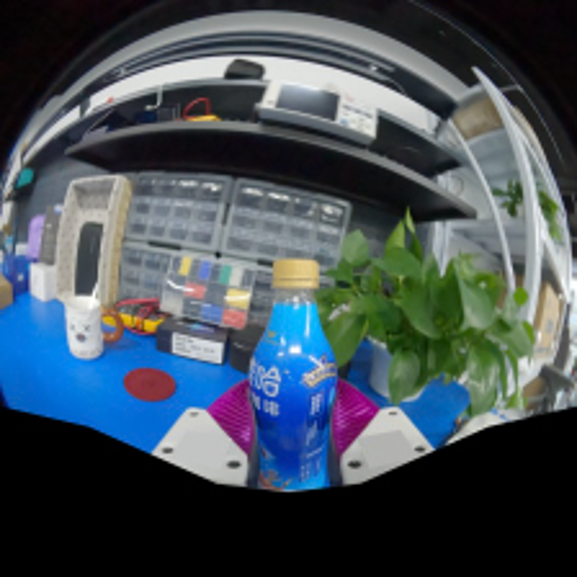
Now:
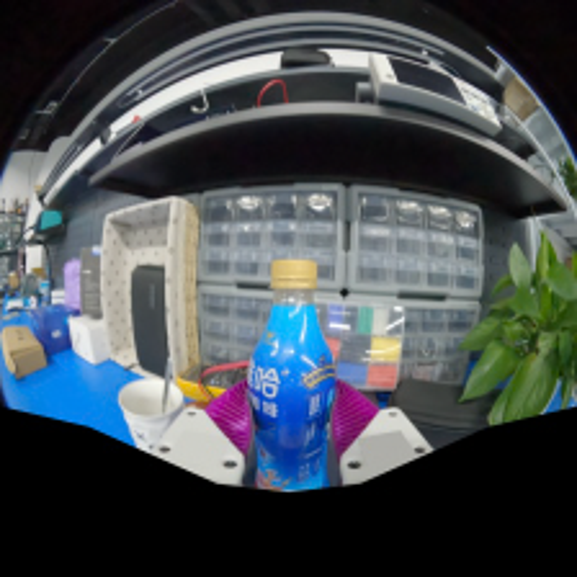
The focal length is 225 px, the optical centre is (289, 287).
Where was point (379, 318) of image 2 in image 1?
[236, 274]
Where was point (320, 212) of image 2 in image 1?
[210, 195]
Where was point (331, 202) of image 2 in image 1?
[219, 188]
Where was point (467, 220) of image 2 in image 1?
[332, 212]
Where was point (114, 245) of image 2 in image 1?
[72, 206]
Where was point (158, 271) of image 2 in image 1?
[98, 228]
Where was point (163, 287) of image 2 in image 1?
[100, 239]
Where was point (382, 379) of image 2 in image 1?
[233, 320]
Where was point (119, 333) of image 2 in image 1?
[64, 277]
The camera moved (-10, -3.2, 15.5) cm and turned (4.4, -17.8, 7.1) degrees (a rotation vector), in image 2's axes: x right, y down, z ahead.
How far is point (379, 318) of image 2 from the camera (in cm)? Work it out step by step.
Match in image 1: (236, 274)
Lens distortion: too large to triangulate
Depth by eye: about 31.4 cm
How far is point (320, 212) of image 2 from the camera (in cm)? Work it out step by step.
Match in image 1: (210, 195)
Lens distortion: too large to triangulate
Depth by eye: about 36.0 cm
